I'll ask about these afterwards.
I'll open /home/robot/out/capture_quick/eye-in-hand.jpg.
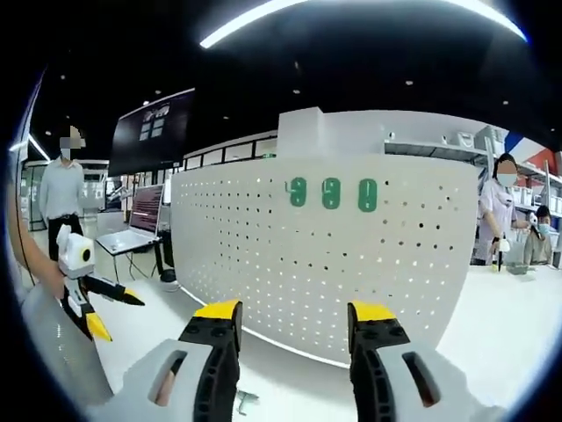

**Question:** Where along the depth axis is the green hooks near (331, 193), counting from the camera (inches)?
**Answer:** 10 inches

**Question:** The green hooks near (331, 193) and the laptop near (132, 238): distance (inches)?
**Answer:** 36 inches

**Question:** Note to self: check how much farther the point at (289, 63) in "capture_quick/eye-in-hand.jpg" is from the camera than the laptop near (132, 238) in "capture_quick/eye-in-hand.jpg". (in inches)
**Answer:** 46 inches

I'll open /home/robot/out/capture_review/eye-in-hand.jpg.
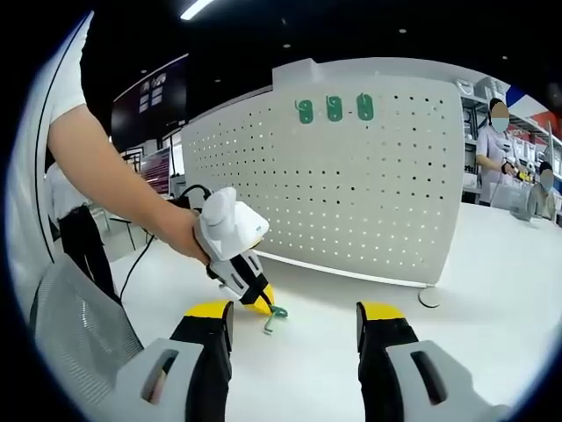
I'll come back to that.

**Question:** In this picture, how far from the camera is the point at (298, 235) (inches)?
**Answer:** 15 inches

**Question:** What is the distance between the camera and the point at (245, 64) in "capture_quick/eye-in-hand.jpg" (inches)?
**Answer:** 71 inches

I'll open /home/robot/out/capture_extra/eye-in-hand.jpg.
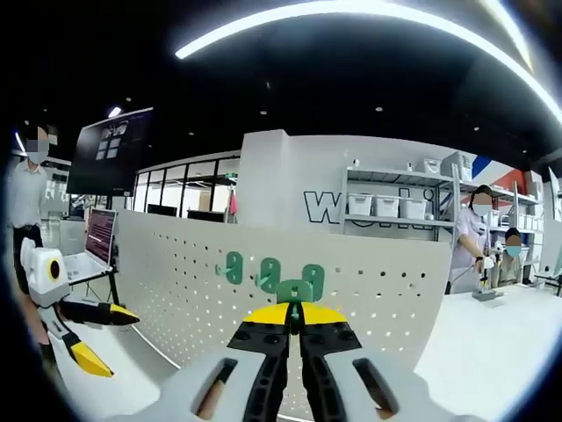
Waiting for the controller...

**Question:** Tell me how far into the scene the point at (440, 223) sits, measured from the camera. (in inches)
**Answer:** 68 inches

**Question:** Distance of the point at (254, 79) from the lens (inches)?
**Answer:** 73 inches

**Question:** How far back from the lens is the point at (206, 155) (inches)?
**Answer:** 155 inches

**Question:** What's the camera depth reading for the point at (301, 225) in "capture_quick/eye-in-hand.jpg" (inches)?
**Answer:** 11 inches

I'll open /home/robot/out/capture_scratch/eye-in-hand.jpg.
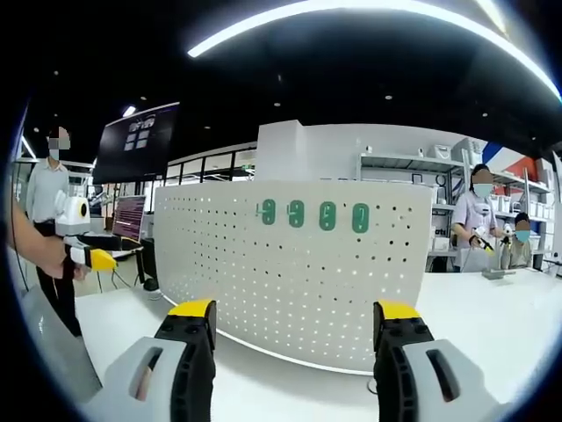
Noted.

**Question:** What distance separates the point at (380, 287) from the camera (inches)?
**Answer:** 10 inches

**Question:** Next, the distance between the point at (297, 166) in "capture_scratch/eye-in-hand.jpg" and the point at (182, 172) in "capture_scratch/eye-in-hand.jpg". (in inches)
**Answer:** 157 inches

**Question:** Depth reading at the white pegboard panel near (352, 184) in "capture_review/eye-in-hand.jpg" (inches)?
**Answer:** 12 inches

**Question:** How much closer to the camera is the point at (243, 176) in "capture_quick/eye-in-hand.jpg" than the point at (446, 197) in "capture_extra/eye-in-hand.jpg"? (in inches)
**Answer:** 68 inches

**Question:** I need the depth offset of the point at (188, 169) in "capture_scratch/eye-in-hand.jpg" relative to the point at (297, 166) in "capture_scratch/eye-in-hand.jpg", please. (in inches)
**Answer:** 77 inches

